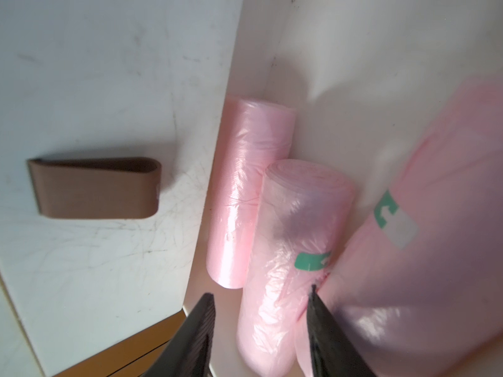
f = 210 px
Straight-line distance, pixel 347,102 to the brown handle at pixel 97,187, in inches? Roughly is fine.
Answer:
The distance is about 5 inches.
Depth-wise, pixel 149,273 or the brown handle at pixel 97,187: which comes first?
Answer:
The brown handle at pixel 97,187 is closer to the camera.
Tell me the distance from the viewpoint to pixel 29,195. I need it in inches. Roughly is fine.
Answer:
Approximately 3 inches.
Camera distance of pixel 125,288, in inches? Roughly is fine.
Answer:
Close to 5 inches.
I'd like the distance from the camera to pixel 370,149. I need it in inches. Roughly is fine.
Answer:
Looks like 4 inches.
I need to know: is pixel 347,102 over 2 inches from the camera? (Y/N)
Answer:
Y.
